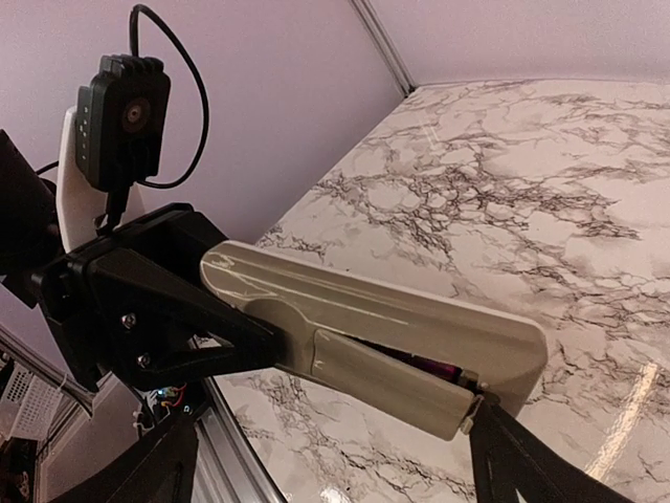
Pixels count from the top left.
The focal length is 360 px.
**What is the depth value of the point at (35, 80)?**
Around 425 mm.

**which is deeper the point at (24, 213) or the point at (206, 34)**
The point at (206, 34) sits farther back.

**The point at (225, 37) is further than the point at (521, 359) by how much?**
The point at (225, 37) is farther by 495 mm.

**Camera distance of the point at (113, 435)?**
479 mm, roughly.

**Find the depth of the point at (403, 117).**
Looks like 685 mm.

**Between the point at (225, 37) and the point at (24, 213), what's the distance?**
Best guess: 588 mm.

